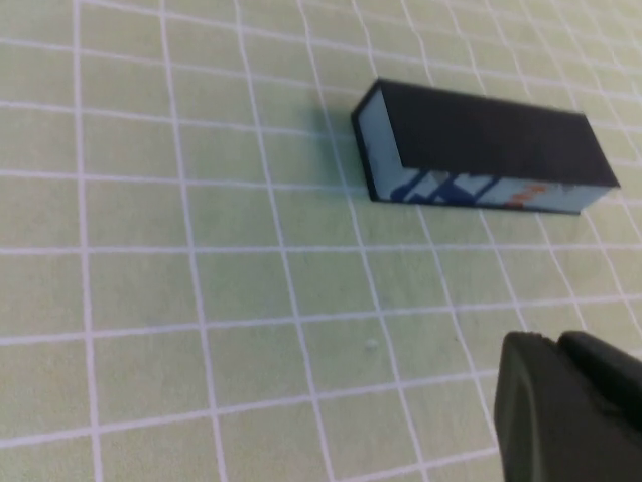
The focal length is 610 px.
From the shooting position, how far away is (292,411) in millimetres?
269

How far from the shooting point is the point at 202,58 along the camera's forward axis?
38.4 cm

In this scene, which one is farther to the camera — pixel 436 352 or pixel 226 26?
pixel 226 26

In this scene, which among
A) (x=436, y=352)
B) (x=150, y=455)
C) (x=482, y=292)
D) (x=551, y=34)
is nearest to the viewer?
(x=150, y=455)

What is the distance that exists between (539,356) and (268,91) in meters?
0.302

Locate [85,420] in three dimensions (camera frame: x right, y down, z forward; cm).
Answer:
(-9.6, 7.4, 24.9)

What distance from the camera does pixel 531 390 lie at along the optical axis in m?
0.086

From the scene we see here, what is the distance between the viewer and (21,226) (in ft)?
0.946

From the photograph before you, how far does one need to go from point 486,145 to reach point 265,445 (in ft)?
0.701

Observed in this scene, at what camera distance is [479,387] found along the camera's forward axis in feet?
1.032

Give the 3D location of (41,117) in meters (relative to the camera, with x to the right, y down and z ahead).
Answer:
(-0.146, -0.064, 0.320)

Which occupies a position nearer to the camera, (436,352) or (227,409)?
(227,409)

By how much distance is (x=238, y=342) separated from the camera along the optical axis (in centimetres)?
27.7

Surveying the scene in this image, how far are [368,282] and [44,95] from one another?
199mm

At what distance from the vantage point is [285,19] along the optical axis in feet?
1.316

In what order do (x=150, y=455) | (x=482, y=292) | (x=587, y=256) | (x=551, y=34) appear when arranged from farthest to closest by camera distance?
(x=551, y=34) > (x=587, y=256) > (x=482, y=292) > (x=150, y=455)

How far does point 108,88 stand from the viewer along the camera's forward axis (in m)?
0.346

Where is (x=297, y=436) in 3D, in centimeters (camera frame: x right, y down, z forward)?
(-1.0, 8.5, 26.5)

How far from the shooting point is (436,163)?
33.8cm

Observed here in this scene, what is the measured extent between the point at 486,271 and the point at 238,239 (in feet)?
0.482

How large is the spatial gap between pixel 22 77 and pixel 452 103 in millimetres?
241

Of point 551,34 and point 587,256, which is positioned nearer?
point 587,256

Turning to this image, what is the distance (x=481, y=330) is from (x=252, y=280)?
0.131m
